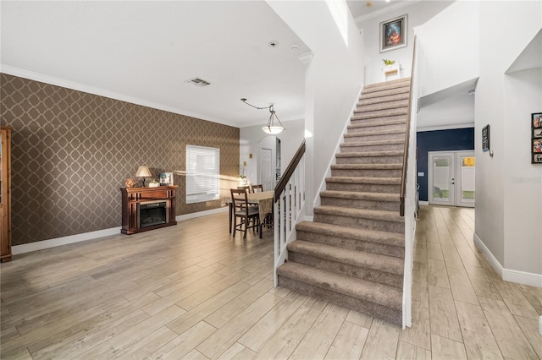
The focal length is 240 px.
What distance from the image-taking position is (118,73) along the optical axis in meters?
3.94

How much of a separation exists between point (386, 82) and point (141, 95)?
5364 mm

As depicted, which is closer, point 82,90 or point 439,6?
point 82,90

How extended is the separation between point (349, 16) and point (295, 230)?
4.39 meters

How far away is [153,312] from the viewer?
2152 mm

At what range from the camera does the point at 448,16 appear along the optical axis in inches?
161

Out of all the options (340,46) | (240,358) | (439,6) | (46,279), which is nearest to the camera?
(240,358)

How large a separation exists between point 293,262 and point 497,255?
2500mm

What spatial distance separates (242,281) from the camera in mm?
2729

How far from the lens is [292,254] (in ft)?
9.00

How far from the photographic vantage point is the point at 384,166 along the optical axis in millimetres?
3256

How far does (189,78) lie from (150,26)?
4.79 ft

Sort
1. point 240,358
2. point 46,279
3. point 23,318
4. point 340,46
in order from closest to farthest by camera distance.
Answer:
point 240,358, point 23,318, point 46,279, point 340,46

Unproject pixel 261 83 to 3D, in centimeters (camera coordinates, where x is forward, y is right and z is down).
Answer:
(443, -18, -177)

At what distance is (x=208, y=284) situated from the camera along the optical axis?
2.67m

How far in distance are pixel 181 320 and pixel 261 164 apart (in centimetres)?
612

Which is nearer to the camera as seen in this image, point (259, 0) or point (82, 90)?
point (259, 0)

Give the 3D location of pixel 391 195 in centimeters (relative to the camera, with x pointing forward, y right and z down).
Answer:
(283, 141, 18)

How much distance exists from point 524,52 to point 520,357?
2.60 metres

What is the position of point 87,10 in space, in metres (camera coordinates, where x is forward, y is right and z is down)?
(2.43, -1.84, -1.70)

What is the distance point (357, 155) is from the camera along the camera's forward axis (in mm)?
3680

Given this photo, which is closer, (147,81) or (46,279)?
(46,279)

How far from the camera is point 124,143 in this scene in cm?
505
